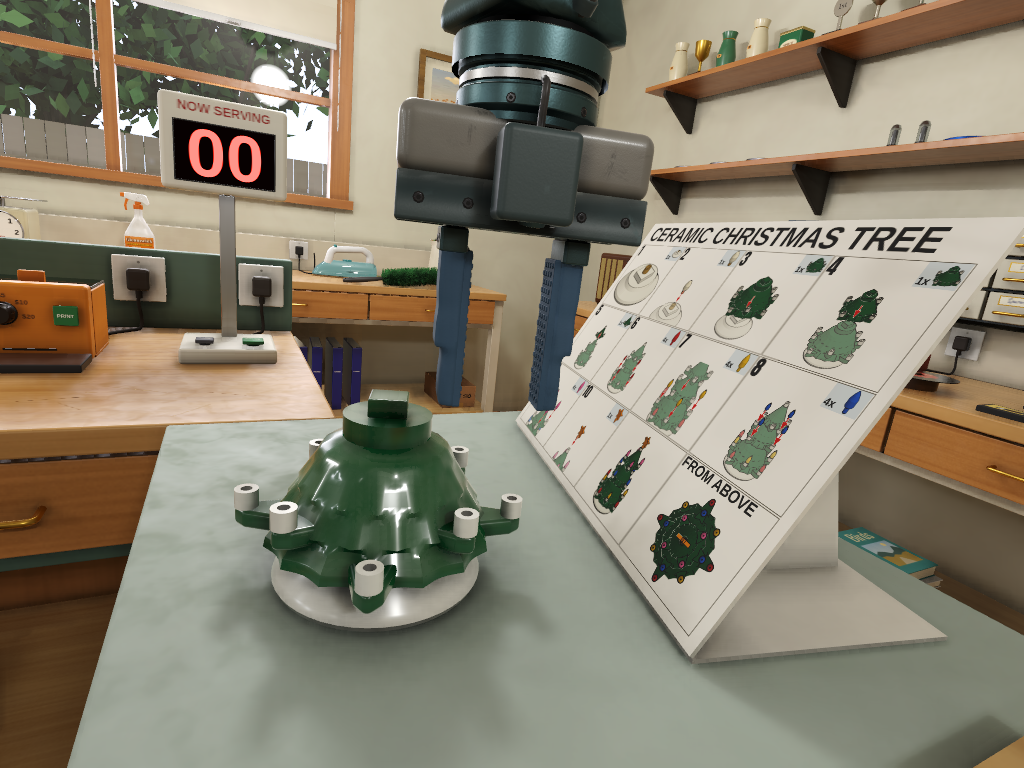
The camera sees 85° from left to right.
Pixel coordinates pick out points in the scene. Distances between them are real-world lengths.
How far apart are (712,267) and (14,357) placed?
899 millimetres

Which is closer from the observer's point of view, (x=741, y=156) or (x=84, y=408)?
(x=84, y=408)

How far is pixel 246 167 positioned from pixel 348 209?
194.6cm

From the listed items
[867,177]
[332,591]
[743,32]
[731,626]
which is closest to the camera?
[332,591]

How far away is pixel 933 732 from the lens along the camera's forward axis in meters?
0.290

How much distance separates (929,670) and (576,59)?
0.396m

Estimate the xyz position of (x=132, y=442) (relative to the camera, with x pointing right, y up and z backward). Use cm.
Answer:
(-41.2, -6.4, -60.5)

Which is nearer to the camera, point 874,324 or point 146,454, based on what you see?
point 874,324

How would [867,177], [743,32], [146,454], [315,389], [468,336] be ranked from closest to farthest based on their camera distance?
1. [146,454]
2. [315,389]
3. [867,177]
4. [743,32]
5. [468,336]

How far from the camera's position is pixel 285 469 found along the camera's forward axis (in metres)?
0.513

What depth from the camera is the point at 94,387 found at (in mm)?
709

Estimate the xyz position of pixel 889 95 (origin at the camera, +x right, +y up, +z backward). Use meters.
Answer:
(1.223, 0.935, -1.805)

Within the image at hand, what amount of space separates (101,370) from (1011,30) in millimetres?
2283

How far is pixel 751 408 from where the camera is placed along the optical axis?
0.385m

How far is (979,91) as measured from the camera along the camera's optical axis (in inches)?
62.57

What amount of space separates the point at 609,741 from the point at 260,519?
238mm

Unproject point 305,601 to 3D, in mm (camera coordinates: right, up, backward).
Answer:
(-119, -126, -322)

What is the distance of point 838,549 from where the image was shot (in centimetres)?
47.6

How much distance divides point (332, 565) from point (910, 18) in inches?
81.72

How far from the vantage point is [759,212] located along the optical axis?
7.396 ft

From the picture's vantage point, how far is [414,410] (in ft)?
1.201

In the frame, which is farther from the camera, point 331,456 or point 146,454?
point 146,454

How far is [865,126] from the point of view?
187.5 cm
